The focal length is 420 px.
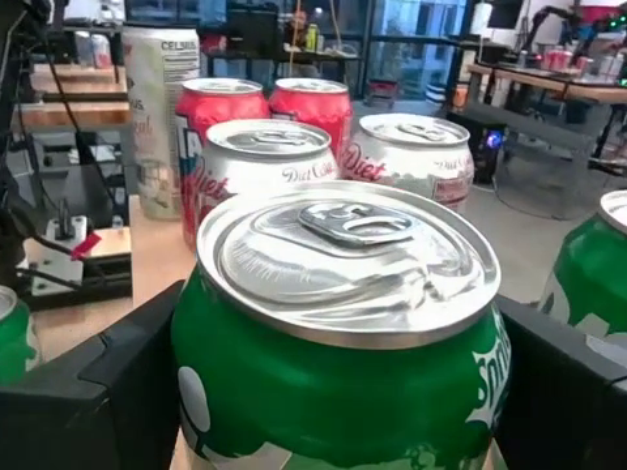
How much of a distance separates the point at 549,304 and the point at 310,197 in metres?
0.10

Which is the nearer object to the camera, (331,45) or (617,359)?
(617,359)

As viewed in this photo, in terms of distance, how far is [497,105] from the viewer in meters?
3.56

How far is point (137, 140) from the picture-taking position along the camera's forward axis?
0.34 m

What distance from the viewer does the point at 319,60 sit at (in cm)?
388.9

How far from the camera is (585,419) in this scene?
0.07 meters

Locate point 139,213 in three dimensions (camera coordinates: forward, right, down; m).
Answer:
(0.379, -0.158, -0.020)

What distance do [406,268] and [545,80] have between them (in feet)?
10.38

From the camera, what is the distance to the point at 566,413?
2.74 inches

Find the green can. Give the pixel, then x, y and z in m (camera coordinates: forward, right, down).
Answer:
(332,341), at (0.058, 0.002, 0.014)

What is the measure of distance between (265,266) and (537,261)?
251.8cm

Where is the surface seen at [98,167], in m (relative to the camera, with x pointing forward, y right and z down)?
(2.424, -1.257, -0.393)

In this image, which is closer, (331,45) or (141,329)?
(141,329)

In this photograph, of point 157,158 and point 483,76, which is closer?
point 157,158

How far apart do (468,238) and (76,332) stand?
0.47m

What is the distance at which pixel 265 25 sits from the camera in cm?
344.2

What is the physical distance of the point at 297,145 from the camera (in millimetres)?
178

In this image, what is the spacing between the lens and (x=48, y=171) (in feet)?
7.79
